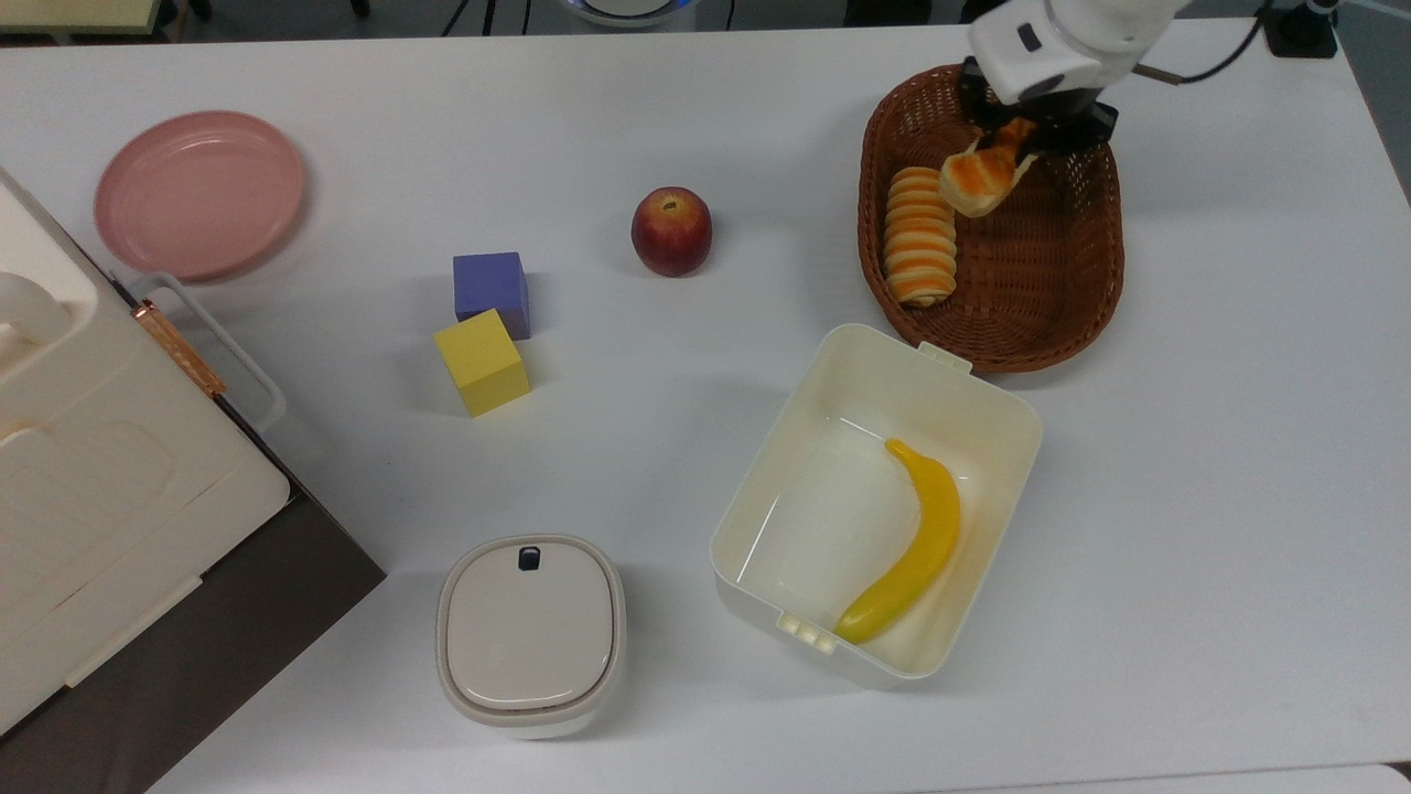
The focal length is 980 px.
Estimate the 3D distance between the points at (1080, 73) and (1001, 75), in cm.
5.6
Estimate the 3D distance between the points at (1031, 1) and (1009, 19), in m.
0.019
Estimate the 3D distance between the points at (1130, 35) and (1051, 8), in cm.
5.7
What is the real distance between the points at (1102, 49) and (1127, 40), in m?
0.016
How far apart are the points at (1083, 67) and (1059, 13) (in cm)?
4.1
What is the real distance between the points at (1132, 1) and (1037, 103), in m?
0.142
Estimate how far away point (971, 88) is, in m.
0.813
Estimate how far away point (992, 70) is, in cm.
69.3
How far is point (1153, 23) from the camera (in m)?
0.648
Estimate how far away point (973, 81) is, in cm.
81.3
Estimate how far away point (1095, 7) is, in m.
0.642
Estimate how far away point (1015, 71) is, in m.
0.685
